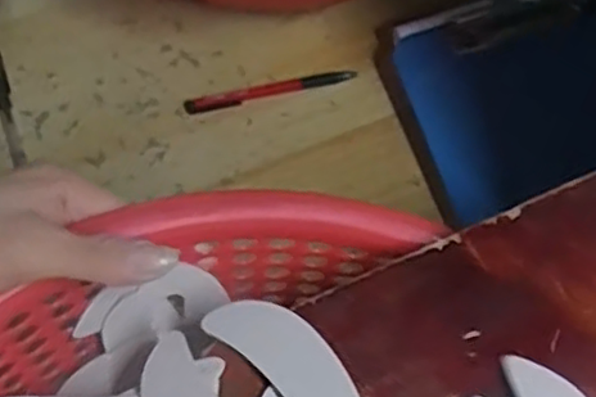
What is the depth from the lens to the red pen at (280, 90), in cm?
64.7
